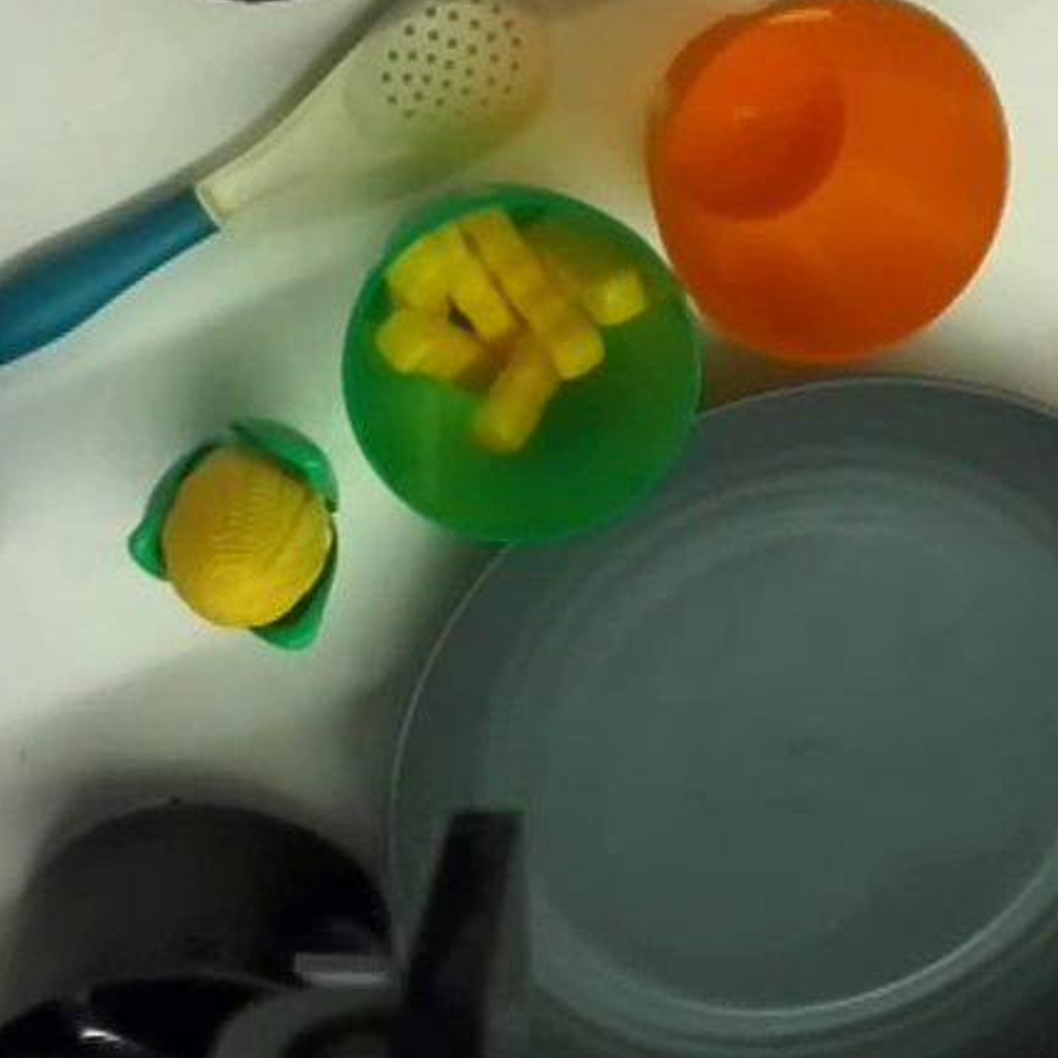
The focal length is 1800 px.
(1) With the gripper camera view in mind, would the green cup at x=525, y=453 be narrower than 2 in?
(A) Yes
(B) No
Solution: (B) No
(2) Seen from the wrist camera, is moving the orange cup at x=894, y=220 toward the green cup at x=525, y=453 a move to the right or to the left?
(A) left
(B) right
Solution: (A) left
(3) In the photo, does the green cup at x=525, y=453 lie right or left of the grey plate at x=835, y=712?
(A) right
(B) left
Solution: (B) left
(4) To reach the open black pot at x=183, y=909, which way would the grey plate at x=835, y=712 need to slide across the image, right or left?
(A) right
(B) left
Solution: (B) left
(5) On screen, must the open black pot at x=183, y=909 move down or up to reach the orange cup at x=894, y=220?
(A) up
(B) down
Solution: (A) up
